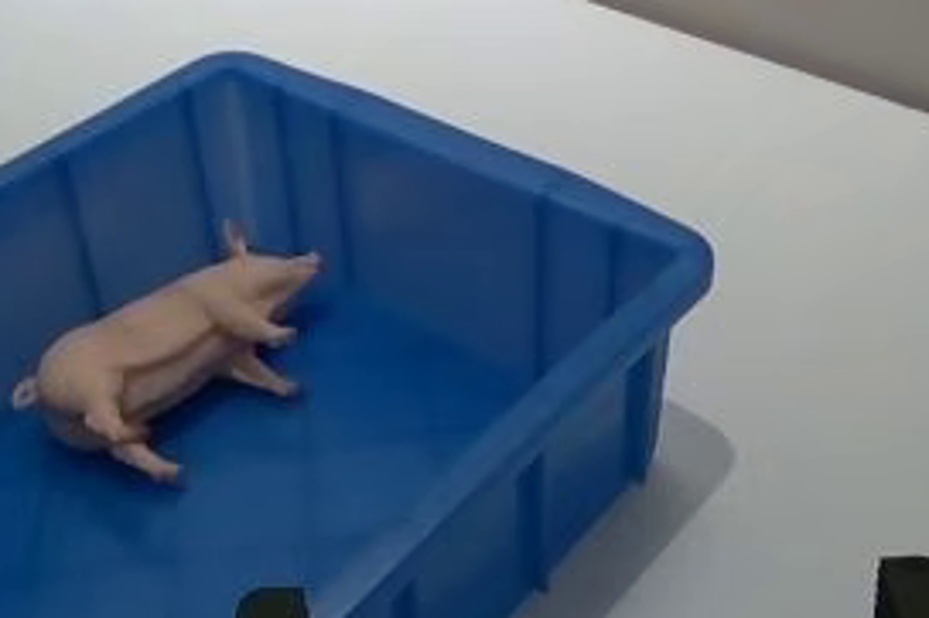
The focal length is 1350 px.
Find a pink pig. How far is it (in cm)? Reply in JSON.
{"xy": [124, 367], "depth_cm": 36.0}
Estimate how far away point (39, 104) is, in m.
0.527
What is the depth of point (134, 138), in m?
0.389
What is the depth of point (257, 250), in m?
0.438
